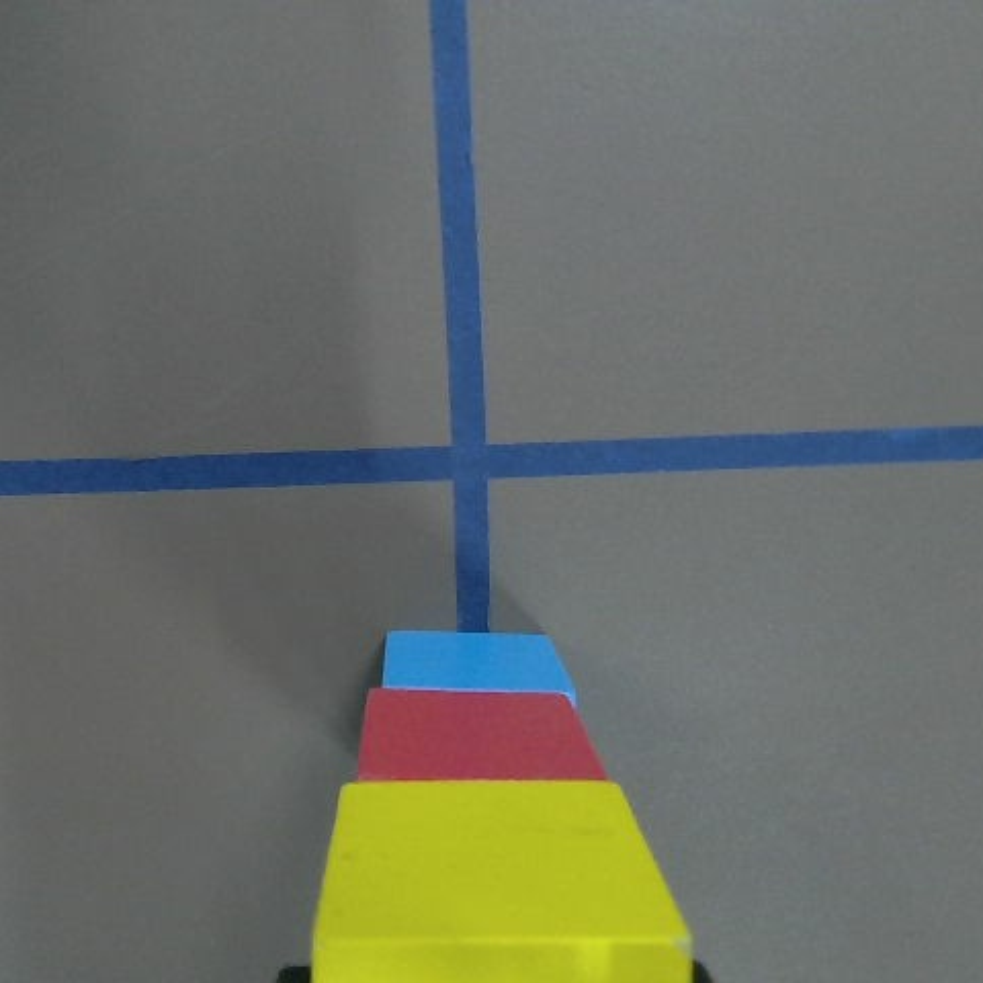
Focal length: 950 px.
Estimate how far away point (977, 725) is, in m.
0.29
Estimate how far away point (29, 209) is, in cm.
26.1
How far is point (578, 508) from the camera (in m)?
0.28
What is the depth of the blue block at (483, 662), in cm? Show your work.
Real span ≈ 4.8 cm
Edge pixels: (385, 655), (564, 669)
Apparent span = √((564 − 385)² + (669 − 655)²) = 180 px
Distance from the camera = focal length × real span ÷ apparent span = 950 × 4.8 ÷ 180 = 25.3 cm
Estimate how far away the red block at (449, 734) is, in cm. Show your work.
Real span ≈ 5.0 cm
Edge pixels: (363, 734), (586, 734)
Apparent span = 586 − 363 = 223 px
Distance from the camera = focal length × real span ÷ apparent span = 950 × 5.0 ÷ 223 = 21.3 cm
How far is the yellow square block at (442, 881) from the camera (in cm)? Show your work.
Real span ≈ 5.1 cm
Edge pixels: (324, 881), (662, 881)
Apparent span = 662 − 324 = 338 px
Distance from the camera = focal length × real span ÷ apparent span = 950 × 5.1 ÷ 338 = 14.3 cm
